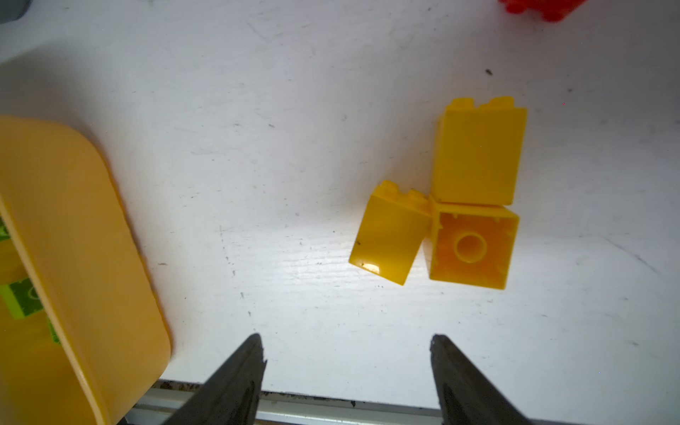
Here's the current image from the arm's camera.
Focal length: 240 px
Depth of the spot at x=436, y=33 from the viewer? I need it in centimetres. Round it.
About 12 cm.

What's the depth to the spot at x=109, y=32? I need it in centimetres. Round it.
I'd say 17 cm.

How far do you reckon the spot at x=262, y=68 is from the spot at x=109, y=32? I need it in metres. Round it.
Estimated: 0.12 m.

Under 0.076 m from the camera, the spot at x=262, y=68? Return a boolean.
false

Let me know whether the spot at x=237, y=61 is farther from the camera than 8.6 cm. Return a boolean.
true

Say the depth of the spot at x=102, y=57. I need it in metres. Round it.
Roughly 0.17 m from the viewpoint.

